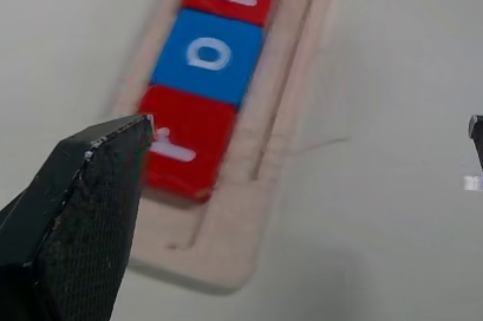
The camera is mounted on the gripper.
What would you say the width of the blue block near (211, 53) is? 3.1 centimetres
